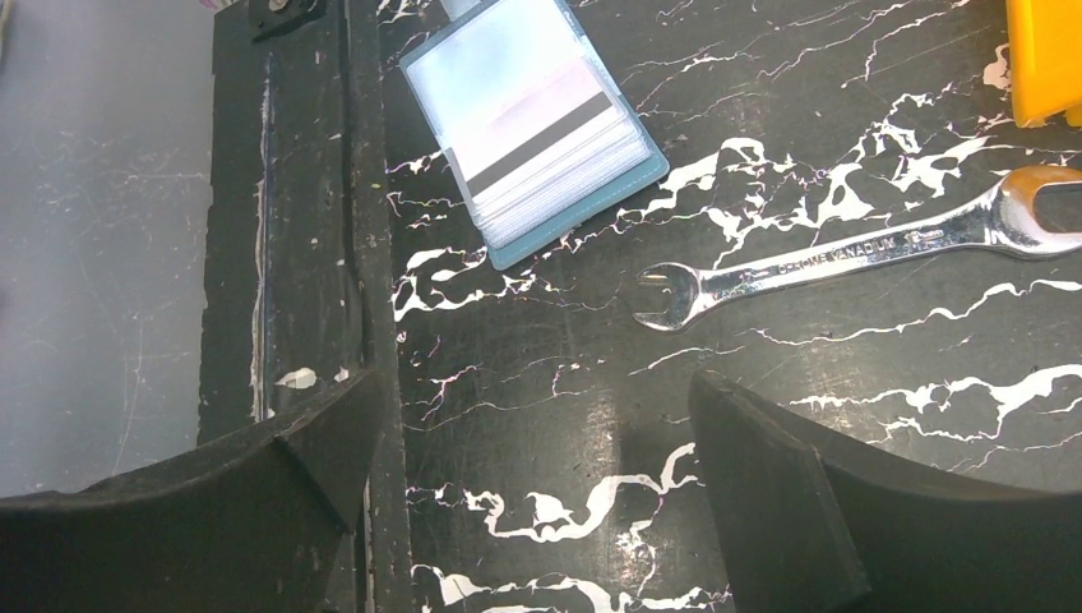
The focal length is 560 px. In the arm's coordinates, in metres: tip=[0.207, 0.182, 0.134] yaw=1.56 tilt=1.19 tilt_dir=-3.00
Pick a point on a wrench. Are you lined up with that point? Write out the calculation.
Wrench: at (993, 222)
Spot straight below the gripper: (625, 422)
Error right in the image ~ 0.156 m
Error up in the image ~ 0.073 m
Image right, in the arm's axes = (cos(yaw), sin(yaw)) = (cos(1.56), sin(1.56)) = (0.011, 1.000)
Image up, in the arm's axes = (-sin(yaw), cos(yaw)) = (-1.000, 0.011)
Move = error right * image right + error up * image up = 0.156 * (0.011, 1.000) + 0.073 * (-1.000, 0.011) = (-0.071, 0.157) m
Target = tip + move = (0.207, 0.182) + (-0.071, 0.157) = (0.136, 0.339) m
Length of the move = sqrt((-0.071)**2 + 0.157**2) = 0.172 m
Lined up (within 0.02 m)? 0.172 >= 0.02, so no
